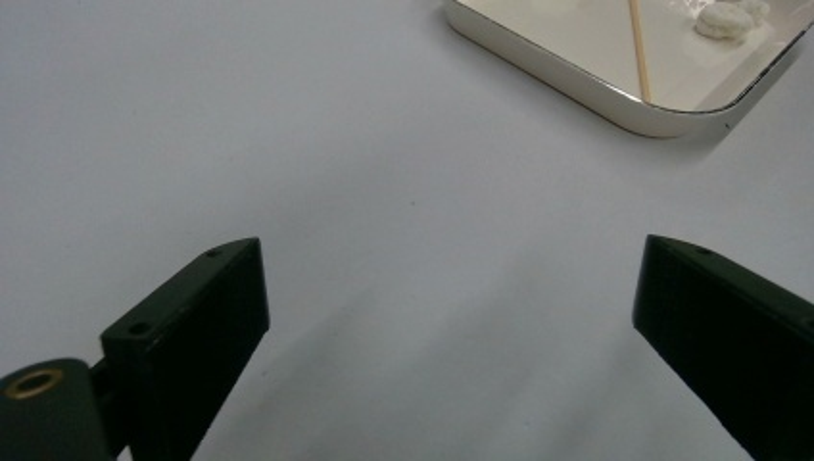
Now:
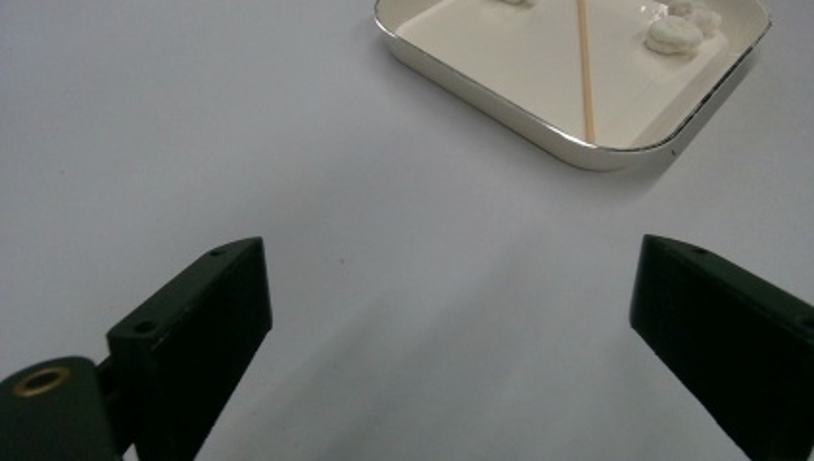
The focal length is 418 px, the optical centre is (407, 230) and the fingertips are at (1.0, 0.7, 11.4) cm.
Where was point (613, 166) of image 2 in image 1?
[672, 132]
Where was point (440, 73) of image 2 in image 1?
[503, 40]
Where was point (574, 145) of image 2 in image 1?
[636, 104]
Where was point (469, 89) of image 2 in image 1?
[532, 54]
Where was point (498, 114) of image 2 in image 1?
[557, 79]
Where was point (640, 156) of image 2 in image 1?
[700, 122]
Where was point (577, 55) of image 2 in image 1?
[630, 34]
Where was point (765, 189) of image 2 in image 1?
out of view
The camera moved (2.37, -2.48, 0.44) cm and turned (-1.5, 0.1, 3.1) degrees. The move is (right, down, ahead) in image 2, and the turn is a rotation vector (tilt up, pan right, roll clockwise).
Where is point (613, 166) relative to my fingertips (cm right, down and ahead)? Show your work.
In image 1: (672, 132)
Lens distortion: small
With the camera's turn undone = (672, 132) rotated by (1.5, -0.1, -3.1) degrees = (667, 106)
Disparity in y = 106 - 166 = -60 px
Pixels from centre = 106 - 230 = -124 px
Depth = (focal length × move down - pixels from centre × move ahead) / disparity = (418 × (-2.48) - (-124) × 0.44) / (-60) = (-1036.64 - (-54.56)) / (-60) = -982.08 / (-60) = 16.4 cm
Right of the camera = (x - centre x) × depth / focal length = (613 - 407) × 16.4 / 418 = 8.1 cm
Down from the camera = (y - centre y) × depth / focal length = (166 - 230) × 16.4 / 418 = -2.5 cm
Offset = (right, down, depth) - fingertips = (8.1, -2.5, 16.4) - (1.0, 0.7, 11.4) = (7.1, -3.2, 5.0) cm
Is that point where the fingertips would close? no
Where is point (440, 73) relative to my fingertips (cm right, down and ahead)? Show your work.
In image 1: (503, 40)
Lens distortion: small
With the camera's turn undone = (503, 40) rotated by (1.5, -0.1, -3.1) degrees = (493, 22)
Disparity in x = 493 - 440 = 53 px
Pixels from centre = 493 - 407 = 86 px
Depth = (focal length × move right - pixels from centre × move ahead) / disparity = (418 × 2.37 - 86 × 0.44) / 53 = (990.66 - 37.84) / 53 = 952.82 / 53 = 18.0 cm
Right of the camera = (x - centre x) × depth / focal length = (440 - 407) × 18.0 / 418 = 1.4 cm
Down from the camera = (y - centre y) × depth / focal length = (73 - 230) × 18.0 / 418 = -6.8 cm
Offset = (right, down, depth) - fingertips = (1.4, -6.8, 18.0) - (1.0, 0.7, 11.4) = (0.4, -7.5, 6.6) cm
Is that point where the fingertips would close? no
